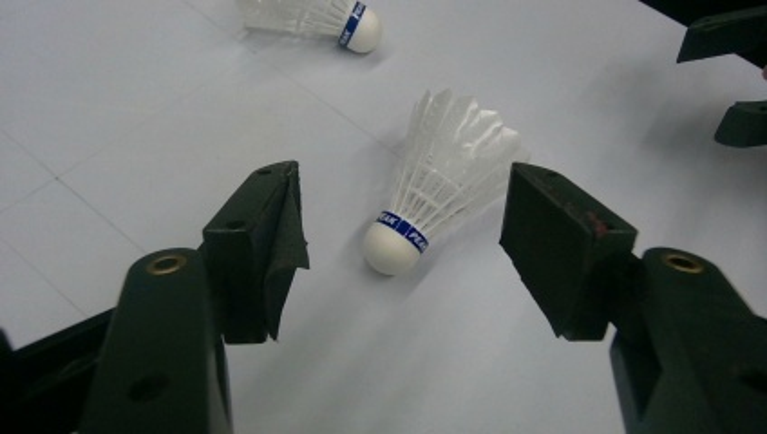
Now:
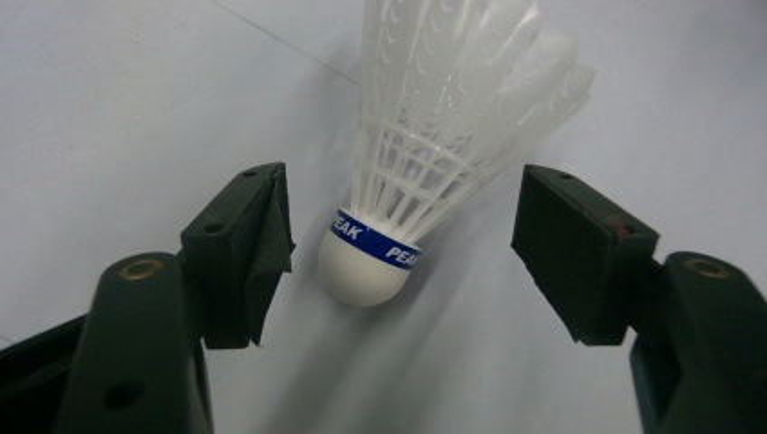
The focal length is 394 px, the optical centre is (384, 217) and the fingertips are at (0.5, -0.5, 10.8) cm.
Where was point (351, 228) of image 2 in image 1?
[390, 218]
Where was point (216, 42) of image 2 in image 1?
[313, 117]
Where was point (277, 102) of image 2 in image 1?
[346, 155]
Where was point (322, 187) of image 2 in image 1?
[367, 208]
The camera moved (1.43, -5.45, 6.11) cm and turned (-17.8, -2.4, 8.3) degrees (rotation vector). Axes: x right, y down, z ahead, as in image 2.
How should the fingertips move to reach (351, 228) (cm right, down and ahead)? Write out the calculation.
Same point in image 1: (390, 218)
Lens distortion: small
Without the rotation = (390, 218) rotated by (17.8, 2.4, -8.3) degrees = (398, 90)
Shift in y = 90 - 228 = -138 px
Pixels from centre = 90 - 217 = -127 px
Depth = (focal length * move down - pixels from centre * move ahead) / shift = (394 * (-5.45) - (-127) * 6.11) / (-138) = (-2147.3 - (-775.97)) / (-138) = -1371.33 / (-138) = 9.9 cm
Right of the camera = (x - centre x) * depth / focal length = (351 - 384) * 9.9 / 394 = -0.8 cm
Down from the camera = (y - centre y) * depth / focal length = (228 - 217) * 9.9 / 394 = 0.3 cm
From the fingertips = (right, down, depth) - fingertips = (-0.8, 0.3, 9.9) - (0.5, -0.5, 10.8) = (-1.3, 0.8, -0.9) cm
Between the fingers? yes
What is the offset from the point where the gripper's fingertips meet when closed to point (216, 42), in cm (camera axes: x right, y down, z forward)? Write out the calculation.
Same point in image 1: (313, 117)
Lens distortion: small
Without the rotation = (313, 117) rotated by (17.8, 2.4, -8.3) degrees = (296, -15)
Shift in x = 296 - 216 = 80 px
Pixels from centre = 296 - 384 = -88 px
Depth = (focal length * move right - pixels from centre * move ahead) / shift = (394 * 1.43 - (-88) * 6.11) / 80 = (563.42 - (-537.68)) / 80 = 1101.1 / 80 = 13.8 cm
Right of the camera = (x - centre x) * depth / focal length = (216 - 384) * 13.8 / 394 = -5.9 cm
Down from the camera = (y - centre y) * depth / focal length = (42 - 217) * 13.8 / 394 = -6.1 cm
From the fingertips = (right, down, depth) - fingertips = (-5.9, -6.1, 13.8) - (0.5, -0.5, 10.8) = (-6.4, -5.6, 3.0) cm
Between the fingers? no
